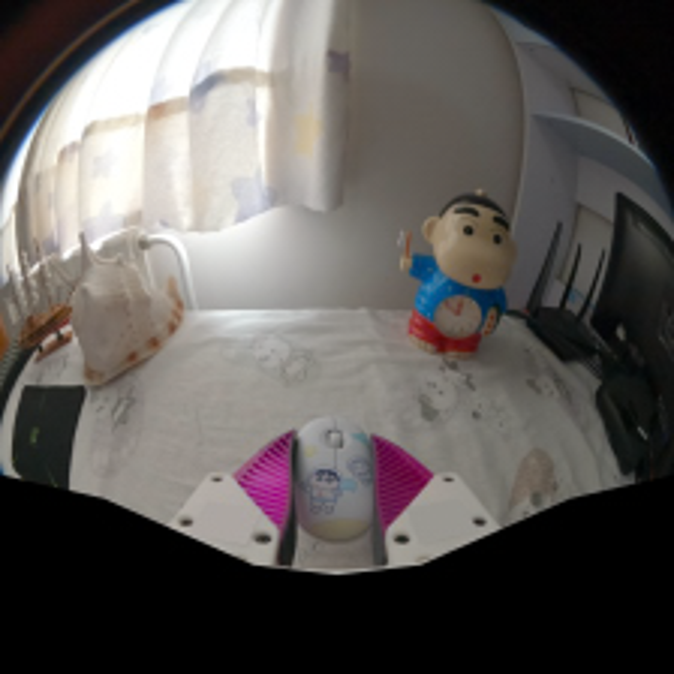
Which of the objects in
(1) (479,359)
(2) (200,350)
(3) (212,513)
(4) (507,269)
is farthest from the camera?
(1) (479,359)

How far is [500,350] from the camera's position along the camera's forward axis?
0.38 m

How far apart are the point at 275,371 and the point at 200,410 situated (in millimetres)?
103

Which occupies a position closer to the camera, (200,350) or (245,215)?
(200,350)

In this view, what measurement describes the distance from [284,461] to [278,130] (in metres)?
0.56

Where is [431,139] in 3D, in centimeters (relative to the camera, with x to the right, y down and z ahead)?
(21.4, -44.5, 44.1)

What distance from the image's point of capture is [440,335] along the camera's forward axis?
34.7 centimetres

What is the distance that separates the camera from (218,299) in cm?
66.4

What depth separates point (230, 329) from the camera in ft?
1.21

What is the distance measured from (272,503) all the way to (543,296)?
0.57 metres

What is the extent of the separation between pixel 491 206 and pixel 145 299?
0.46 meters

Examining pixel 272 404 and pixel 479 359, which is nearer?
pixel 272 404

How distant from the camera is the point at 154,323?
1.030 feet

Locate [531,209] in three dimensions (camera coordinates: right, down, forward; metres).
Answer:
(0.519, -0.340, 0.492)

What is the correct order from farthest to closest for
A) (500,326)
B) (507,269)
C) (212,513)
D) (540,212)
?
(540,212), (500,326), (507,269), (212,513)

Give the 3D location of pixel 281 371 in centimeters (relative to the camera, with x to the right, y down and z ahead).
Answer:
(-6.8, 4.3, 31.2)

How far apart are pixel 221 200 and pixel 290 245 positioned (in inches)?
9.29

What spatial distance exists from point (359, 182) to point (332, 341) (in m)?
0.38

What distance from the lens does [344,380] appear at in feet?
1.01

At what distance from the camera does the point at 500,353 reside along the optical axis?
0.37 meters

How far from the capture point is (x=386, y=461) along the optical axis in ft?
0.38

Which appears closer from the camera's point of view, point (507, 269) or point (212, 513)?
point (212, 513)

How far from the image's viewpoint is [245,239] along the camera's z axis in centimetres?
57.6
